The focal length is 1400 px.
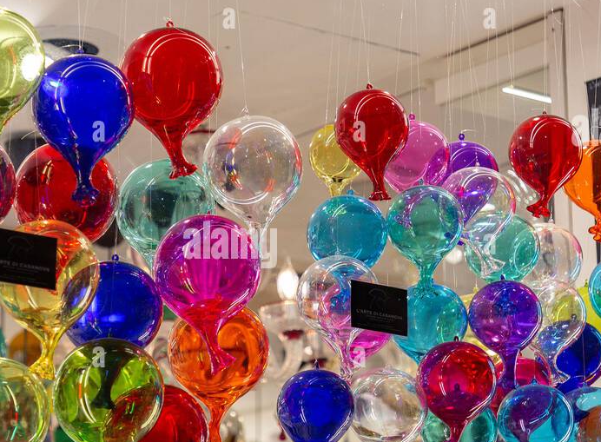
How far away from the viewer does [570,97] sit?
385cm

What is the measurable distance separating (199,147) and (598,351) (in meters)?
1.95

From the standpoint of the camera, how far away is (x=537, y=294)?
9.12 ft

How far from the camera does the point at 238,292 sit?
235 centimetres

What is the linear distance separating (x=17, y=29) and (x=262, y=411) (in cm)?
687

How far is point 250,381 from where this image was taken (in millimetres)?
2465

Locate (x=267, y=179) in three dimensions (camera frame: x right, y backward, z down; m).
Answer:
(-0.06, -2.50, -0.07)

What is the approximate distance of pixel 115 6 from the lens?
148 inches

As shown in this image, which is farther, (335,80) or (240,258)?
(335,80)

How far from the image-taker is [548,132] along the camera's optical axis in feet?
9.36

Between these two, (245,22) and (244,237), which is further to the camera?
(245,22)

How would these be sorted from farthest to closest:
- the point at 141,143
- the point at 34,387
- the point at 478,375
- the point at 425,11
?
the point at 141,143
the point at 425,11
the point at 478,375
the point at 34,387

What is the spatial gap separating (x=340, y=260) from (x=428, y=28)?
152 centimetres

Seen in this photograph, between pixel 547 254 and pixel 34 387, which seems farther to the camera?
pixel 547 254

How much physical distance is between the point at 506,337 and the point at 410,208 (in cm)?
31

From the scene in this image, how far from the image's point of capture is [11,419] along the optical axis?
2082mm

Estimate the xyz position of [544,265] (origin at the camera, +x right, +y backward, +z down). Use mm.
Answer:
(501, -2909, 92)

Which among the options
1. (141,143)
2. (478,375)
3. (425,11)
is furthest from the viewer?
(141,143)

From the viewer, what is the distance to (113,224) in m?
5.14

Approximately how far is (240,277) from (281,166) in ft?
0.87

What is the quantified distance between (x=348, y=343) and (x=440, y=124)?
5.26 ft

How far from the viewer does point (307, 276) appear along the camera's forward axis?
2.60 meters

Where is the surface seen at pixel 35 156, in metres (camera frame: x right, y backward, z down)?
(-0.47, -2.49, -0.12)
